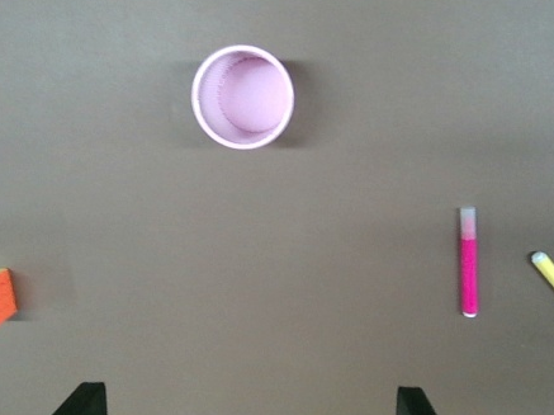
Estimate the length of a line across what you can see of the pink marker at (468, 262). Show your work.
True size ≈ 12.9 cm
Opposite edges: (467, 207), (469, 316)
Size in pixels = √((469 - 467)² + (316 - 207)²) = 109 px
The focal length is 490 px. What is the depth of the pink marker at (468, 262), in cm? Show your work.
Depth = focal length × true size / size in pixels = 490 × 12.9 / 109 = 58.0 cm
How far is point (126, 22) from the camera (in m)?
0.514
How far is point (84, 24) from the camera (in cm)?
51.7
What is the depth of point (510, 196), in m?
0.541
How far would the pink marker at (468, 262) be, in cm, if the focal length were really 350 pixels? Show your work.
Depth = focal length × true size / size in pixels = 350 × 12.9 / 109 = 41.4 cm
